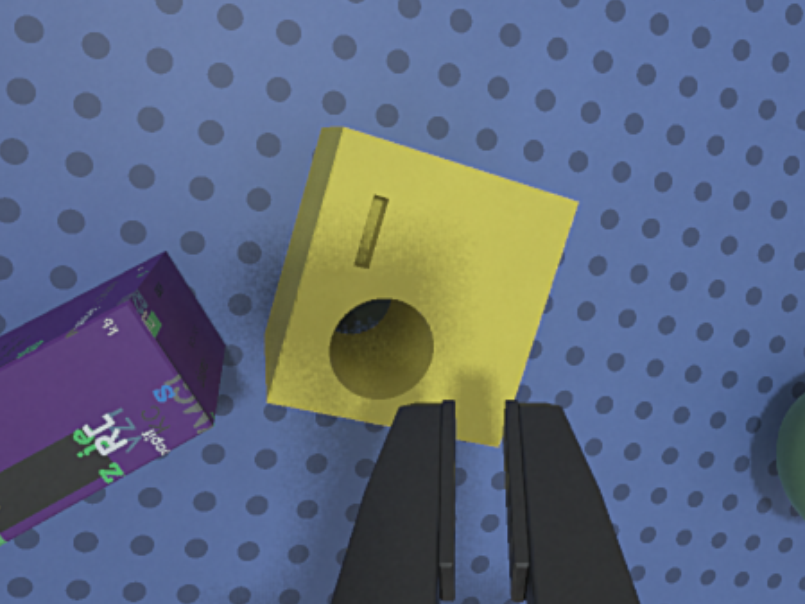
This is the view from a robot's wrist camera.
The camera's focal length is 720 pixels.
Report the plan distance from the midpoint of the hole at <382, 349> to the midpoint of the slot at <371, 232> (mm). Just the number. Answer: 32
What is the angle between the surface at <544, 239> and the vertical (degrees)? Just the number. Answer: 90
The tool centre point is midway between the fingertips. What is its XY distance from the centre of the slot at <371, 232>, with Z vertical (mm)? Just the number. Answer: 30
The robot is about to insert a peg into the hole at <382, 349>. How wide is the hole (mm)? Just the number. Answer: 28
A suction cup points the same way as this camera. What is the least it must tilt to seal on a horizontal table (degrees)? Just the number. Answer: 17
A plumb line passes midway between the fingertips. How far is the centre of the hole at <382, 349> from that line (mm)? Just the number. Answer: 10
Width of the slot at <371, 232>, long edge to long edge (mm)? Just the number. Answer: 4
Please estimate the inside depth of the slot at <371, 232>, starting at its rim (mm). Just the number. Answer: 8
